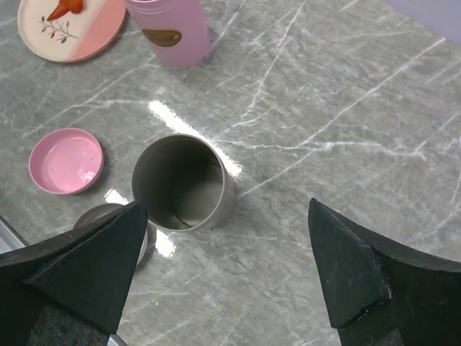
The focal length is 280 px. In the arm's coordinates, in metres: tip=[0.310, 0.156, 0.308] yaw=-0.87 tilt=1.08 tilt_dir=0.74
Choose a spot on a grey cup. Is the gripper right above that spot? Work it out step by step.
Grey cup: pixel (183, 182)
Going straight down, the gripper lands at: (250, 222)
Gap right in the image ≈ -0.108 m
Gap up in the image ≈ 0.063 m
Image right, in the arm's axes = (cos(yaw), sin(yaw)) = (cos(-0.87), sin(-0.87)) = (0.645, -0.764)
Image up, in the arm's axes = (-sin(yaw), cos(yaw)) = (0.764, 0.645)
Move = gap right × image right + gap up × image up = -0.108 × (0.645, -0.764) + 0.063 × (0.764, 0.645) = (-0.022, 0.123) m
New position = tip + move = (0.310, 0.156) + (-0.022, 0.123) = (0.288, 0.279) m
Length of the move = √((-0.022)² + 0.123²) = 0.125 m
Lined up (within 0.02 m)? 0.125 ≥ 0.02, so no
